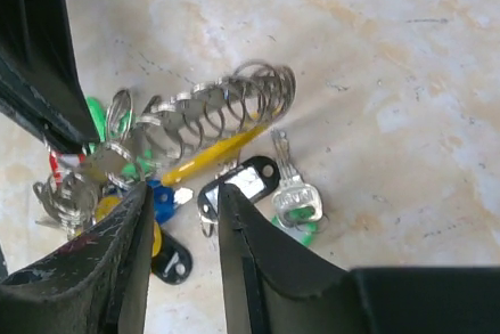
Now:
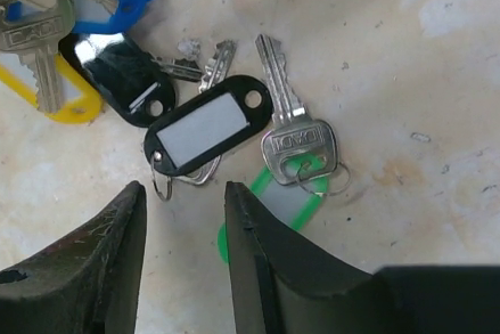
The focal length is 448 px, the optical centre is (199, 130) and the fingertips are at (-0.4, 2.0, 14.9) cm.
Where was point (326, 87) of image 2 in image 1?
[315, 163]
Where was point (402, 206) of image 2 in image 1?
[368, 246]
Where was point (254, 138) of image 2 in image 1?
[269, 196]
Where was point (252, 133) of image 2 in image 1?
[267, 193]
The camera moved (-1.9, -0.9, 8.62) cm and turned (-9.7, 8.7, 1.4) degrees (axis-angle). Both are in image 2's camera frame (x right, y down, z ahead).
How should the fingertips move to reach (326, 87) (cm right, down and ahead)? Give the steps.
Match in image 1: (315, 163)
Lens distortion: small
With the camera's turn undone = (315, 163) rotated by (9.7, -8.7, -1.4) degrees = (245, 85)
Disparity in x = 245 - 326 = -81 px
Pixels from centre = 245 - 199 = 46 px
Depth = (focal length × move right - pixels from centre × move ahead) / disparity = (448 × (-1.9) - 46 × 8.62) / (-81) = (-851.2 - 396.52) / (-81) = -1247.72 / (-81) = 15.4 cm
Right of the camera = (x - centre x) × depth / focal length = (326 - 199) × 15.4 / 448 = 4.4 cm
Down from the camera = (y - centre y) × depth / focal length = (87 - 130) × 15.4 / 448 = -1.5 cm
Offset = (right, down, depth) - fingertips = (4.4, -1.5, 15.4) - (-0.4, 2.0, 14.9) = (4.8, -3.5, 0.5) cm
Between the fingers? no
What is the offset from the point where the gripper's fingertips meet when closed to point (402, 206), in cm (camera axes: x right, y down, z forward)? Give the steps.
Match in image 1: (368, 246)
Lens distortion: small
With the camera's turn undone = (368, 246) rotated by (9.7, -8.7, -1.4) degrees = (292, 161)
Disparity in x = 292 - 402 = -110 px
Pixels from centre = 292 - 199 = 93 px
Depth = (focal length × move right - pixels from centre × move ahead) / disparity = (448 × (-1.9) - 93 × 8.62) / (-110) = (-851.2 - 801.66) / (-110) = -1652.86 / (-110) = 15.0 cm
Right of the camera = (x - centre x) × depth / focal length = (402 - 199) × 15.0 / 448 = 6.8 cm
Down from the camera = (y - centre y) × depth / focal length = (206 - 130) × 15.0 / 448 = 2.5 cm
Offset = (right, down, depth) - fingertips = (6.8, 2.5, 15.0) - (-0.4, 2.0, 14.9) = (7.2, 0.5, 0.1) cm
Between the fingers? no
